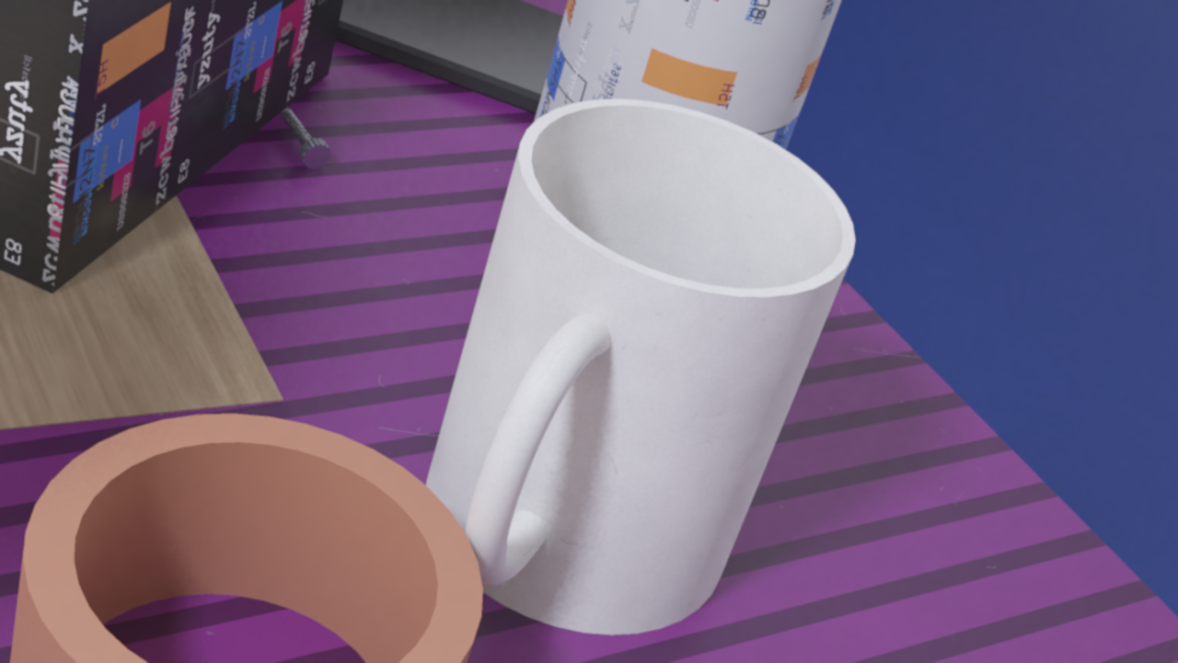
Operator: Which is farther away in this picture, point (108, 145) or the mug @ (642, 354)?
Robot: point (108, 145)
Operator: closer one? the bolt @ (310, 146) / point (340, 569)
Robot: point (340, 569)
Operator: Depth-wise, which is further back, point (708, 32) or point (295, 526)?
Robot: point (708, 32)
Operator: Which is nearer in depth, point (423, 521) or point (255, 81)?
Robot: point (423, 521)
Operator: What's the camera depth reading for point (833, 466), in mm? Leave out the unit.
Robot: 560
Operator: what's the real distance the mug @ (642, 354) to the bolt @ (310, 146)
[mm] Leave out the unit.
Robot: 219
